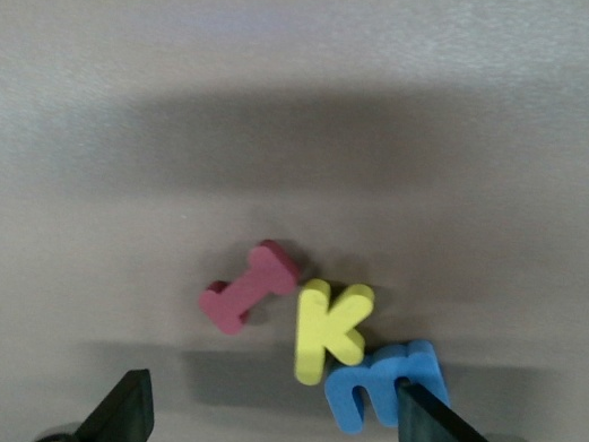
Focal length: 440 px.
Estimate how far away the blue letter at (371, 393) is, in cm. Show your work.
True size ≈ 3.8 cm
Endpoints: (330, 409), (440, 367)
Size in the image = √((440 − 330)² + (409 − 367)²) = 118 px
Distance = focal length × true size / size in the image = 440 × 3.8 / 118 = 14.2 cm
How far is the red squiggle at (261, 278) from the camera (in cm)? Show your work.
True size ≈ 3.2 cm
Endpoints: (213, 321), (289, 255)
Size in the image = √((289 − 213)² + (321 − 255)²) = 101 px
Distance = focal length × true size / size in the image = 440 × 3.2 / 101 = 13.9 cm
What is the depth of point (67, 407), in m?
0.169
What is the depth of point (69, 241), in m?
0.149
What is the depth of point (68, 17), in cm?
12.9
